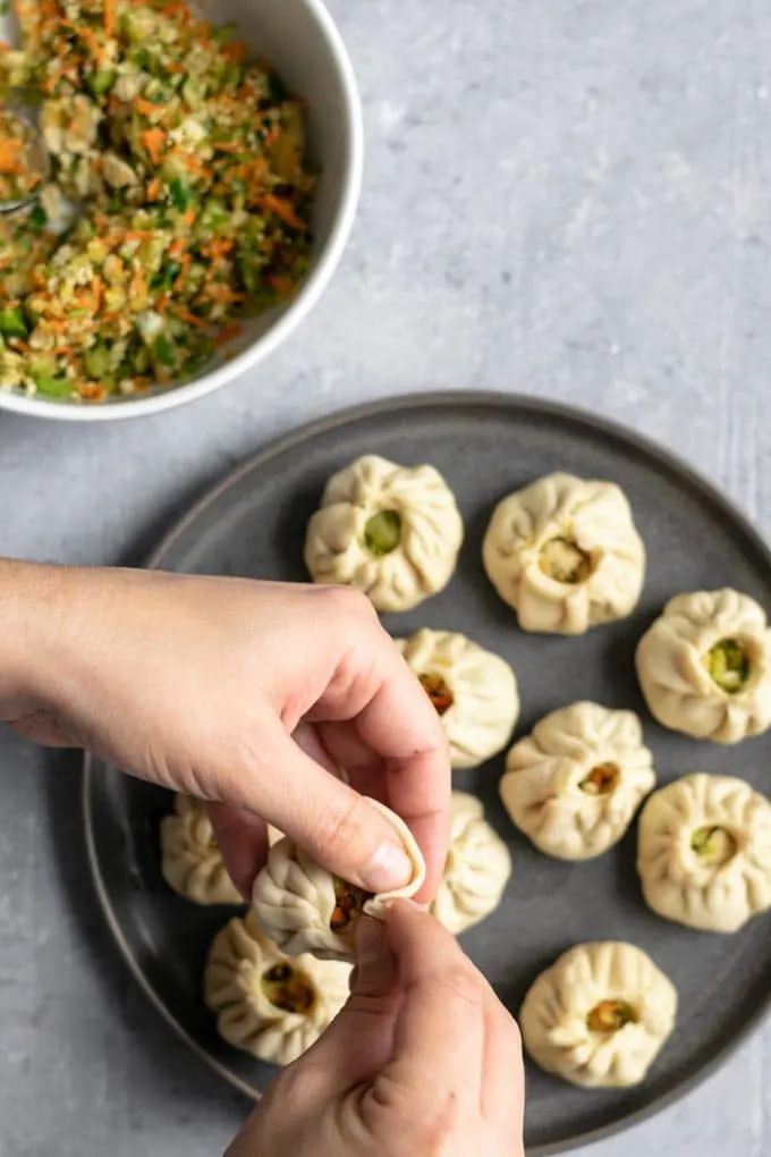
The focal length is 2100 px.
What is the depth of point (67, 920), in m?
0.724
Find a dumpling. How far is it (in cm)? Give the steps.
Position in the image: (321, 900)
Opposite edges: (259, 920), (423, 864)
Size in the image = √((423 − 259)² + (920 − 864)²) = 173 px
True size ≈ 5.3 cm
Distance from the camera = focal length × true size ÷ size in the image = 2100 × 5.3 ÷ 173 = 64.3 cm
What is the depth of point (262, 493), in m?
0.725
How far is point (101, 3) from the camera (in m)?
0.680
